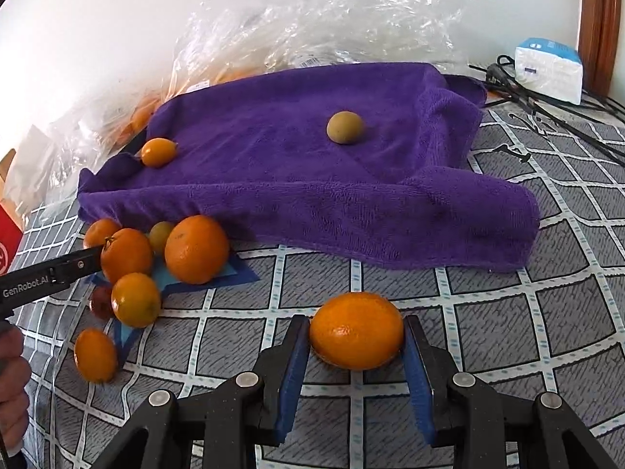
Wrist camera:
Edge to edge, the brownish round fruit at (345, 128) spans 29 mm.
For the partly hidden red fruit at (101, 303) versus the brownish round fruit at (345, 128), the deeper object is the brownish round fruit.
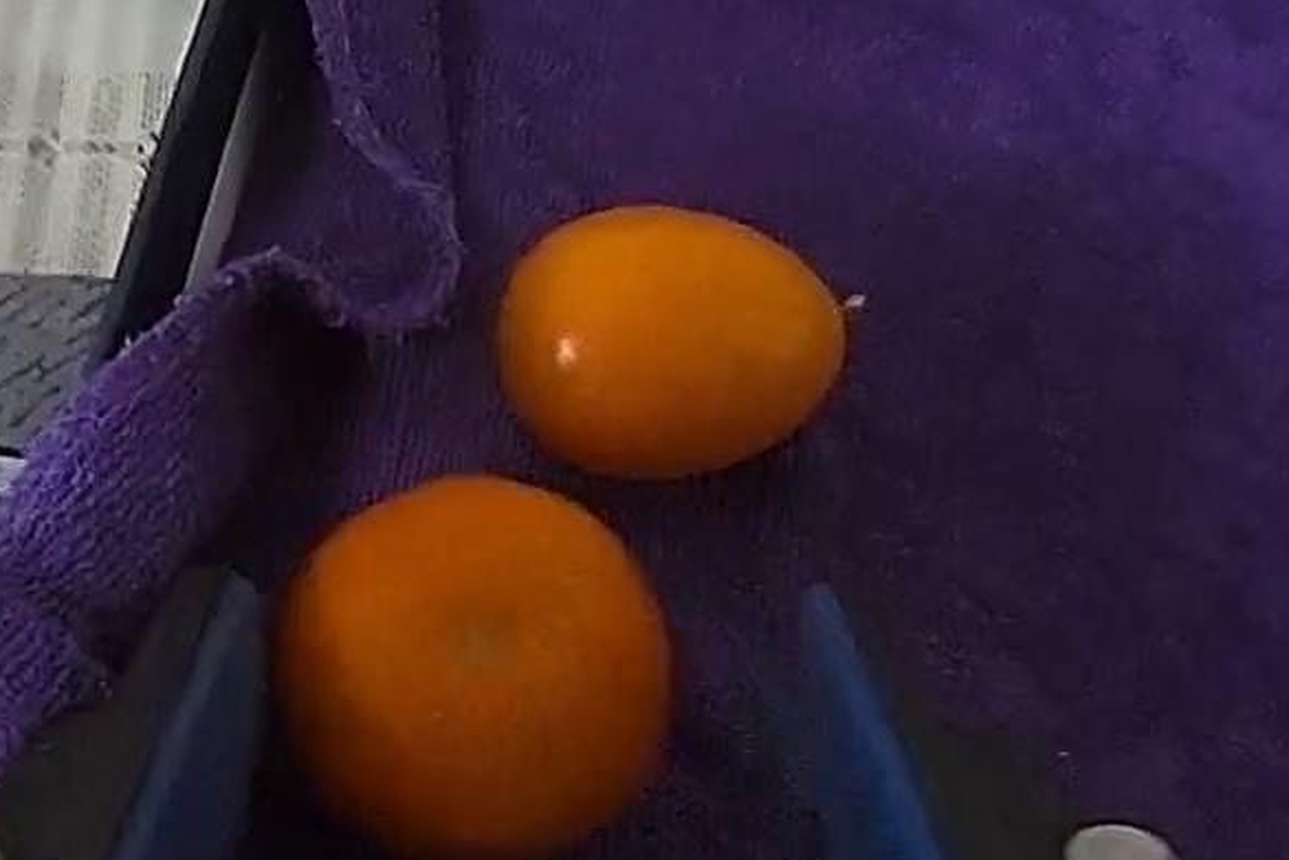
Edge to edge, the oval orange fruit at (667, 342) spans 41 mm.
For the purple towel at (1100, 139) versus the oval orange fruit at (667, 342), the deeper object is the purple towel.
